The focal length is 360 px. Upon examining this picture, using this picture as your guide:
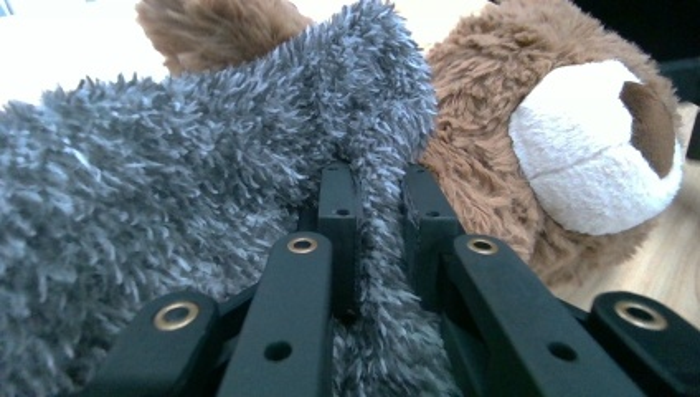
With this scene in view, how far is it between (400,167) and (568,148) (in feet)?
0.249

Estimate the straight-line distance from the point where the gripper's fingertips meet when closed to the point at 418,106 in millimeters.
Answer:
31

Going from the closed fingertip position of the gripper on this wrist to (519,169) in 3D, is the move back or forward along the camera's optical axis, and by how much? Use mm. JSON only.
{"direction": "forward", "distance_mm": 34}

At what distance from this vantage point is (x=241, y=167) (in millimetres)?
102

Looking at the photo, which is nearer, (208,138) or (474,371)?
(474,371)

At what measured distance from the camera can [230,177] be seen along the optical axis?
10.1 centimetres

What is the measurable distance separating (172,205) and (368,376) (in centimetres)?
6.5

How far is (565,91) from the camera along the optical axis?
5.43 inches

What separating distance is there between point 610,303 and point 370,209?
0.055m

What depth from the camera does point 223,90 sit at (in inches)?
4.00

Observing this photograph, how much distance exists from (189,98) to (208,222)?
0.114 feet

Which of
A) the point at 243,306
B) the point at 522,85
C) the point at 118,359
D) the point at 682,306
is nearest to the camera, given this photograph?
the point at 118,359

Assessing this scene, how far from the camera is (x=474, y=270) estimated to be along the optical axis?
7.1 centimetres

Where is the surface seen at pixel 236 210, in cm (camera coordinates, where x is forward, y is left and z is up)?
(10.2, 3.2, -0.3)

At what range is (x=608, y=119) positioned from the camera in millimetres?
134

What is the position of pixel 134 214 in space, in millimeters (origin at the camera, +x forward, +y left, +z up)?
(89, 54, -4)

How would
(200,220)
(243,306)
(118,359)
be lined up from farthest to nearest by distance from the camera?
(200,220) → (243,306) → (118,359)

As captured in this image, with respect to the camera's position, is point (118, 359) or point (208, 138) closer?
point (118, 359)

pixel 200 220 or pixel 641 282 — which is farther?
pixel 641 282

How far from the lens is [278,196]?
109mm

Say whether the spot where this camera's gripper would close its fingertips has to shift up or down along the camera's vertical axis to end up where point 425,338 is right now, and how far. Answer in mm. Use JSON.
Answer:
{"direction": "down", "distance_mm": 36}

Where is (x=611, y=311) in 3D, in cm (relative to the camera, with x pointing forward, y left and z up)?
(6.1, -4.5, -1.9)

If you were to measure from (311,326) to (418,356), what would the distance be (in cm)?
3.2

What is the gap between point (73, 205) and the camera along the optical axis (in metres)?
0.082

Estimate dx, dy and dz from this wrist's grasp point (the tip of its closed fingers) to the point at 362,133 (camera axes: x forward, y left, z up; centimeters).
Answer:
(0.4, 0.1, 1.6)

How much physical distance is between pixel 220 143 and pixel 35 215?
44 millimetres

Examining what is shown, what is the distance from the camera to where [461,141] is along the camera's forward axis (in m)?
0.131
